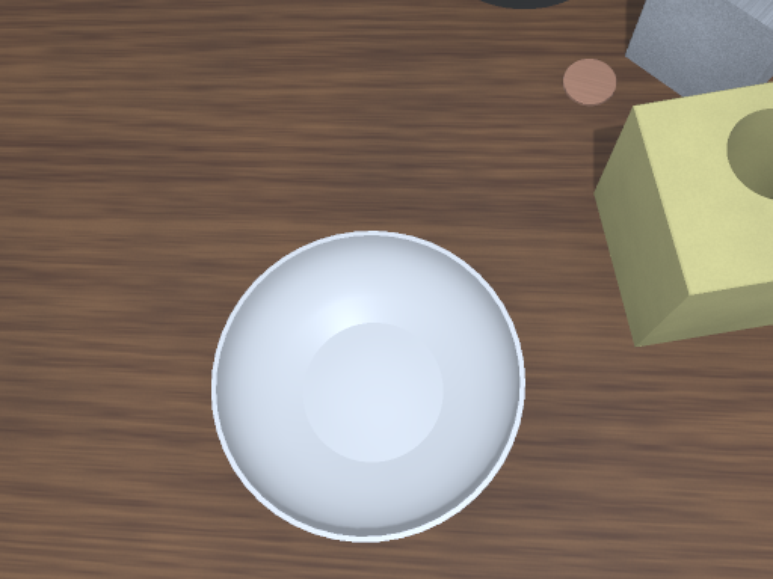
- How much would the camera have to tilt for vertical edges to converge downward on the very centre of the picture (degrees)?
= 18
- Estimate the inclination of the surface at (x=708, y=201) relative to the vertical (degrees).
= 90
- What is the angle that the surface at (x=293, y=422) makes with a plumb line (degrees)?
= 68
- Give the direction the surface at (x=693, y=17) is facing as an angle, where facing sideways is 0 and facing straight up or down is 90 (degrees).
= 0
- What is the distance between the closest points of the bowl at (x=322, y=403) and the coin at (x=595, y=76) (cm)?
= 9.2
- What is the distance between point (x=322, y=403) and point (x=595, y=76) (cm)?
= 16.8
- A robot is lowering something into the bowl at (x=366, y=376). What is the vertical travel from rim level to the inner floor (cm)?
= 2.5
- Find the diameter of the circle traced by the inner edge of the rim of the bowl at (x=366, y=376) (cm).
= 9.9
